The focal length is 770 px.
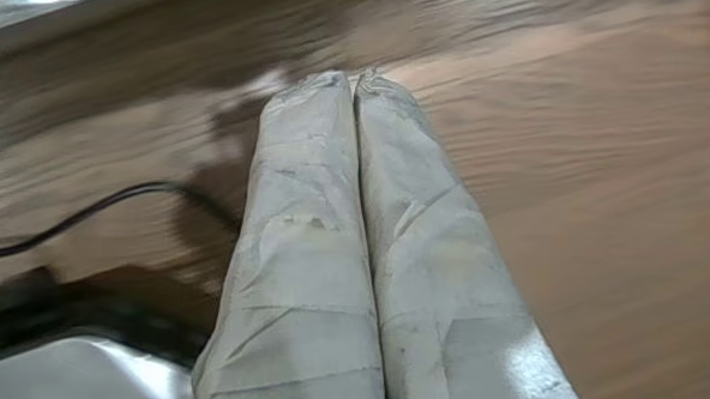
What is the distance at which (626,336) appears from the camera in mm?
817

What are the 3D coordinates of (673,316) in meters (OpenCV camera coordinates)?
(0.319, 0.117, 0.819)

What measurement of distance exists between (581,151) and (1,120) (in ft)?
1.832

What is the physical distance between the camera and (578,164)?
2.536ft

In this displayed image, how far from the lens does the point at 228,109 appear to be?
723 mm

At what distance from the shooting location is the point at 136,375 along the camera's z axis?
0.499m

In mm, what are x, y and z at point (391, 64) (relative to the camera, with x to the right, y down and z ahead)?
(33, -130, 732)

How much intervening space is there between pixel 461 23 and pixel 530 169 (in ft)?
0.519

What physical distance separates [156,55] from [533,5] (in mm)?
359

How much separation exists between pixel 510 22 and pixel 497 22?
1.3cm

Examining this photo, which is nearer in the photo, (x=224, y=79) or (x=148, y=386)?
(x=148, y=386)

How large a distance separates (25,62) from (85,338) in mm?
327

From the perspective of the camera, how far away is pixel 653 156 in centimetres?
78.0

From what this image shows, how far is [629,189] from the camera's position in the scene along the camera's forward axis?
2.574ft

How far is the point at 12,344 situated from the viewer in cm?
49.3

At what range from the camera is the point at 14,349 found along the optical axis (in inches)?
19.23

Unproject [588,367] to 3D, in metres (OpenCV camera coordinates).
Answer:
(0.234, 0.169, 0.820)

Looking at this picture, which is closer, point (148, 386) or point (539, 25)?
point (148, 386)

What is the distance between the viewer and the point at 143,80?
0.708 m

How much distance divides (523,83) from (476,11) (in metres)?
0.083
